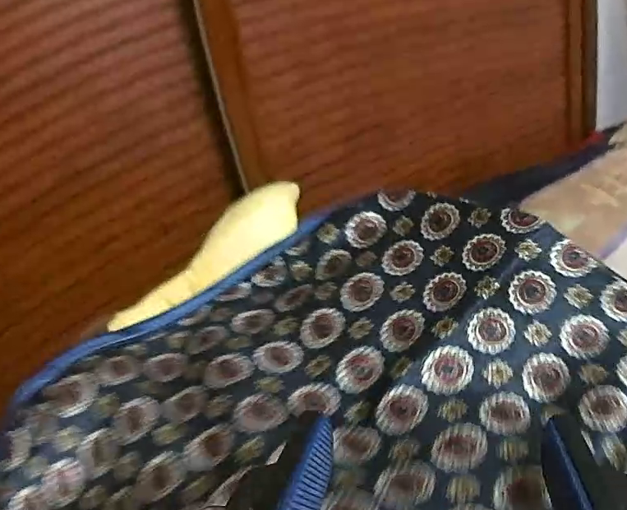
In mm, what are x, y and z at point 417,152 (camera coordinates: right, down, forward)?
(159, -161, 770)

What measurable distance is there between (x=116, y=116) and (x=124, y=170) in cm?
7.0

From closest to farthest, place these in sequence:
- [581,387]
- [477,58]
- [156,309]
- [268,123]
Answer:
[581,387] < [156,309] < [268,123] < [477,58]

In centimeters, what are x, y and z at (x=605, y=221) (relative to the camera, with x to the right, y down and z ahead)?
(43.4, -5.7, 67.1)

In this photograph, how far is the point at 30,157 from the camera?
1.770 feet

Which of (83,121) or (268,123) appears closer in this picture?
(83,121)

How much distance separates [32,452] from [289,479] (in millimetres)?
126

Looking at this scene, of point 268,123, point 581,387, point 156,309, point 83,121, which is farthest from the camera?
point 268,123

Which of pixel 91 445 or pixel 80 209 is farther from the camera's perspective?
pixel 80 209

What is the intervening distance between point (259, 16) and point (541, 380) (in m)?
0.558

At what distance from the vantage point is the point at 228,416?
0.161 metres

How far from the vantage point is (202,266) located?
1.509 feet

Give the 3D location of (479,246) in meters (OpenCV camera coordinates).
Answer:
(0.059, -0.003, 0.176)

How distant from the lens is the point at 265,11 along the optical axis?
0.571 m

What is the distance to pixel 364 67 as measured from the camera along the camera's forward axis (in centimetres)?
66.9

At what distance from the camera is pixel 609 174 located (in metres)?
0.775

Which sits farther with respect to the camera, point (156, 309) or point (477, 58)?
point (477, 58)

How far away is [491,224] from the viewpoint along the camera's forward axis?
0.583 feet

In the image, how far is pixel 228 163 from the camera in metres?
0.675

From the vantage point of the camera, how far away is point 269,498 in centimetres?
8.5

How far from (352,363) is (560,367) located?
2.72 inches

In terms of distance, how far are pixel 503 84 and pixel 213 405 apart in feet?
2.655

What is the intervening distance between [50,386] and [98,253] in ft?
1.621
